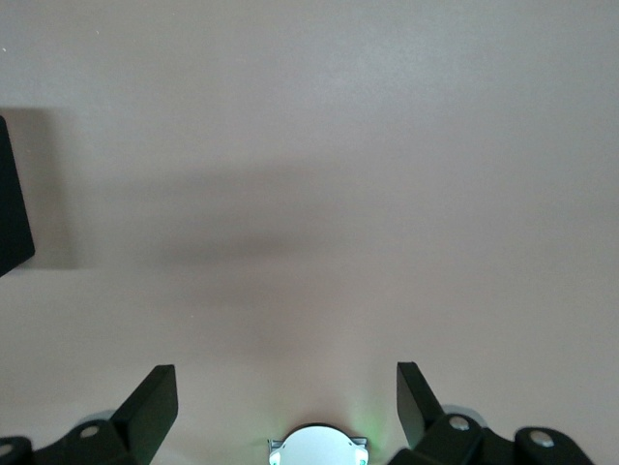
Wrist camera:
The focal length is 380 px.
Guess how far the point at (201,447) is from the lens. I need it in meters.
0.727

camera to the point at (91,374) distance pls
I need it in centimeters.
67.8

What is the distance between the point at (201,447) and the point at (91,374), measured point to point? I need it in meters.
0.251

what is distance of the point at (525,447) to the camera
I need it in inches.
3.6

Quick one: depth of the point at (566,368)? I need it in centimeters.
64.9

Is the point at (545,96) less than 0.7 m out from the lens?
Yes

